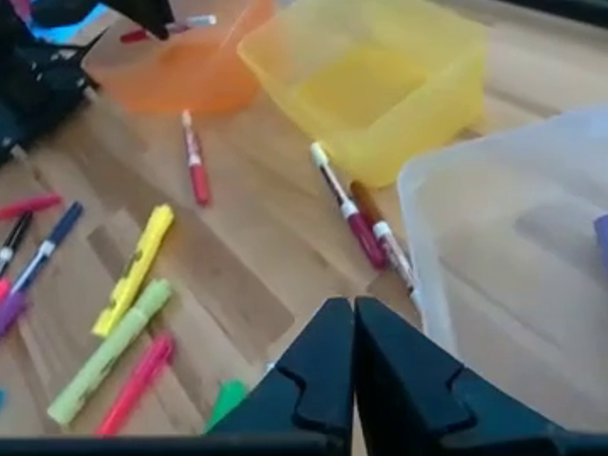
> Would you say the surface at (88, 370) is behind the surface at (80, 229), depth-wise, from the camera's view?
nope
> The surface at (512, 19) or the surface at (425, 304): which one is nearer the camera?
surface at (425, 304)
> Tell me the distance from the camera to the surface at (219, 285). (in mm) Roughly is fine.
408
> What's the distance to the surface at (200, 221) from the camera position (mm)? Roughly is fine.
456
> Depth reading at the surface at (207, 97) (mm)? Roughly is fine.
518
